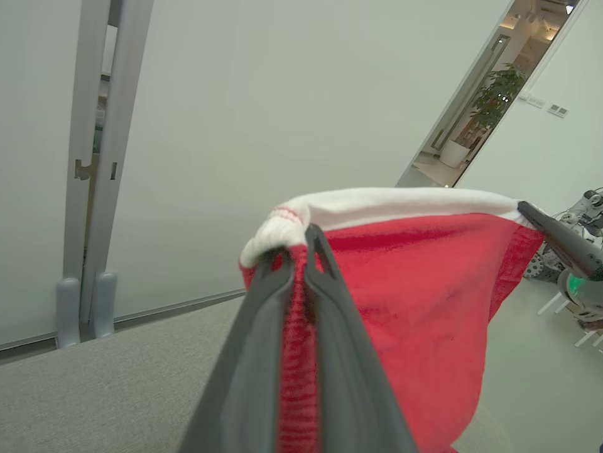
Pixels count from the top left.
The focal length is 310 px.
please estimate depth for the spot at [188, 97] 51.7 cm
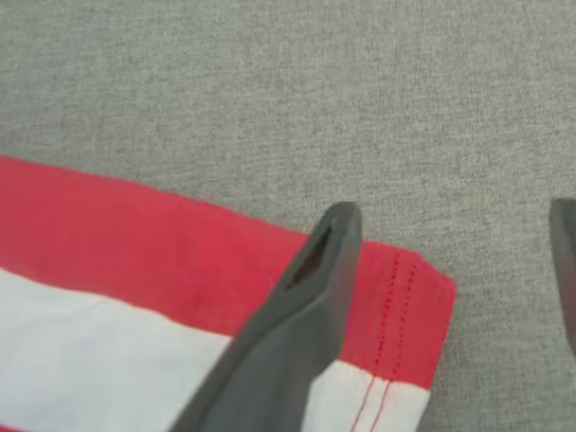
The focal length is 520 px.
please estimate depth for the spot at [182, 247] 15.6 cm
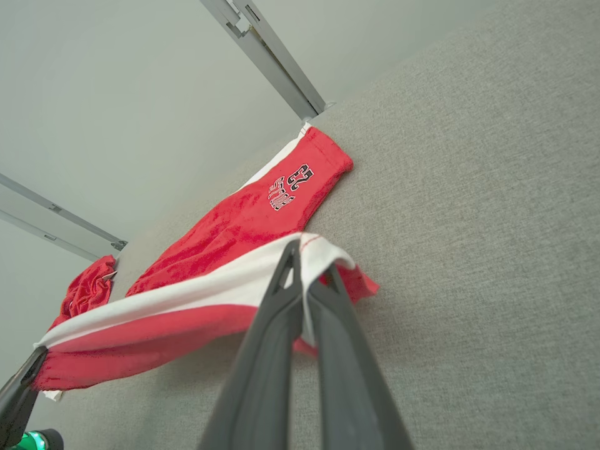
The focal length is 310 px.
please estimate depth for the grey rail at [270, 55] 66.9 cm
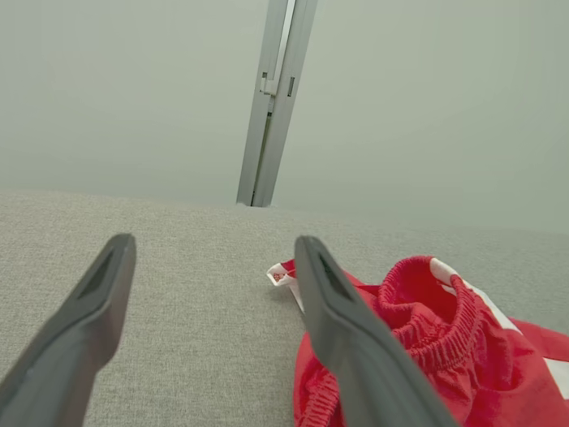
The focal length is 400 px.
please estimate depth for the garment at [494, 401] 22.9 cm
